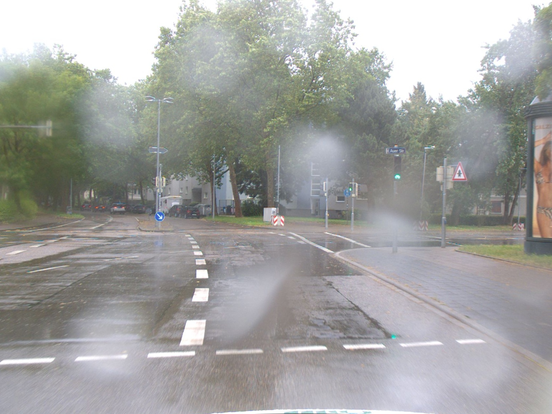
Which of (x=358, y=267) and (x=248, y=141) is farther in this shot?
(x=248, y=141)

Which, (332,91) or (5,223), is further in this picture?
(332,91)

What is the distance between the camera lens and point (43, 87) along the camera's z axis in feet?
151

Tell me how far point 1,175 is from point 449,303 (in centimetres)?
4004

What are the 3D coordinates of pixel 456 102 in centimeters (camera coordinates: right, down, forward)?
(1890, -1040, 5762)

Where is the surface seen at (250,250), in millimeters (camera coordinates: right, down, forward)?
(-857, 1444, 19313)

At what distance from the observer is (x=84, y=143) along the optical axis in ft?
150

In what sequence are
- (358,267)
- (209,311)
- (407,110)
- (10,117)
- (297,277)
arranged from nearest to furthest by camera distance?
(209,311), (297,277), (358,267), (10,117), (407,110)

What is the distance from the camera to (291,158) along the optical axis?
44197mm

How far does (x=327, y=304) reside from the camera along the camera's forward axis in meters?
8.91

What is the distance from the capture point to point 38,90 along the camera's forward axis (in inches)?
1798

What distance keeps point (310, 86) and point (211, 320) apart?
132 feet

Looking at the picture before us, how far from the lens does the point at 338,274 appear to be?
12.5 meters

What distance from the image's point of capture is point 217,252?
18.3m

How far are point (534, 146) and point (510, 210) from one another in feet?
157

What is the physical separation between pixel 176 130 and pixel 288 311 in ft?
133

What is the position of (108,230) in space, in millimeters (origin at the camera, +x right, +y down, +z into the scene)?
(-10371, 1407, 35072)

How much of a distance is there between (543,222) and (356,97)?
33.0m

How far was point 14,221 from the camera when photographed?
43.5 meters

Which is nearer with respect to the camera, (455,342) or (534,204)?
(455,342)

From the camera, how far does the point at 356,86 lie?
1944 inches

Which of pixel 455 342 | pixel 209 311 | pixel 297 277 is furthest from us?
pixel 297 277

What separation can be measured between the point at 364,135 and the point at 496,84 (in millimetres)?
14604
